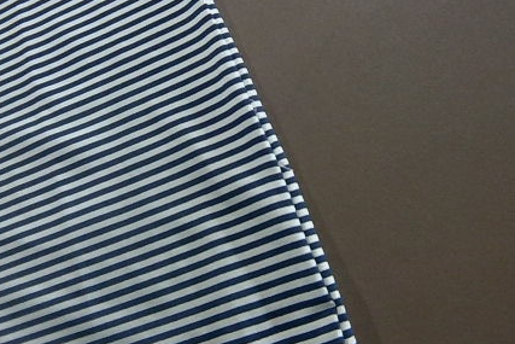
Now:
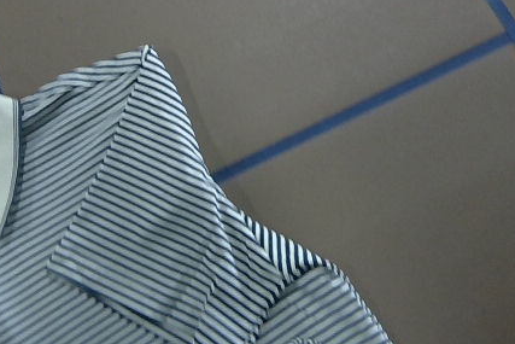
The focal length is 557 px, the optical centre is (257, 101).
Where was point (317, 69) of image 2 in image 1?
out of view
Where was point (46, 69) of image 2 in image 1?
out of view
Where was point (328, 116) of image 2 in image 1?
out of view
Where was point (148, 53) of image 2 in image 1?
out of view
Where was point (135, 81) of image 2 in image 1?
out of view
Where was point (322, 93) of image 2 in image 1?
out of view
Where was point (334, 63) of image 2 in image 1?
out of view
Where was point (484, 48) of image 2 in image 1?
out of view
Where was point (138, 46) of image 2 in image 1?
out of view
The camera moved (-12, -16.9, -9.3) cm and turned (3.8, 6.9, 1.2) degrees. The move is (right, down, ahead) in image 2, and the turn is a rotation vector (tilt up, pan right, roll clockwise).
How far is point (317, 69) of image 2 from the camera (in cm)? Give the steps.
In image 1: out of view, so can't triangulate
Depth: about 43.5 cm
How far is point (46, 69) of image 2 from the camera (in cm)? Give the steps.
In image 1: out of view, so can't triangulate
Depth: about 47.5 cm
